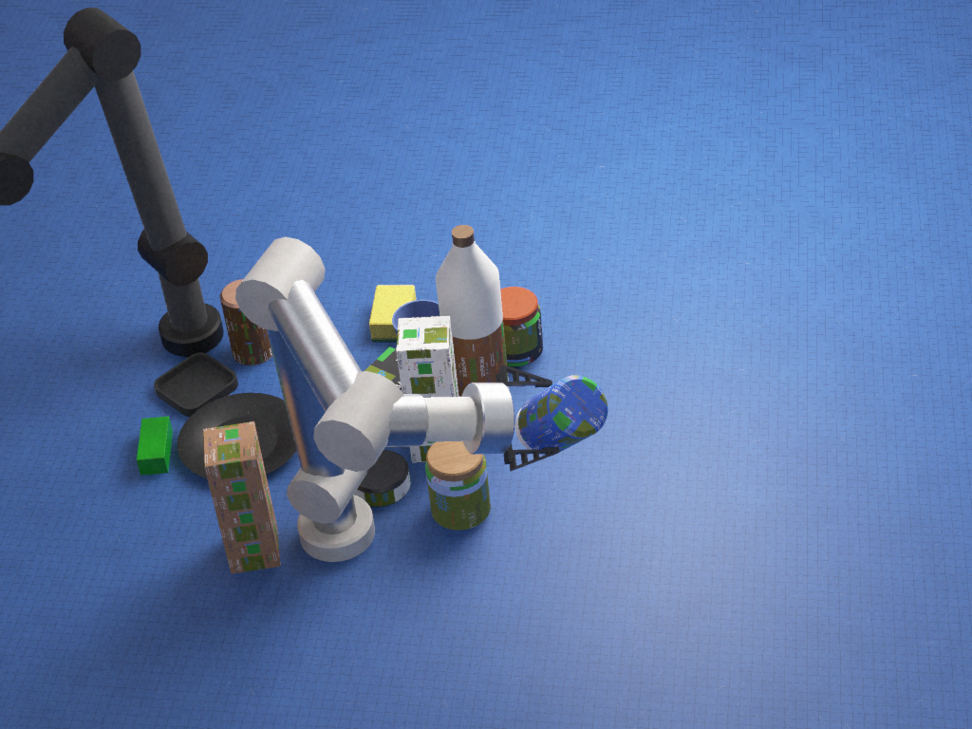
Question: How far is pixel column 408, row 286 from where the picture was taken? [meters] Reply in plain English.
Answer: Pixel column 408, row 286 sits about 2.84 m away.

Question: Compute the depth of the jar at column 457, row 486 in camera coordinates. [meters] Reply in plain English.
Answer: Somewhere near 2.44 m.

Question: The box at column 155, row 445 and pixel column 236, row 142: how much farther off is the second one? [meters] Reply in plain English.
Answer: Around 0.60 m, I think.

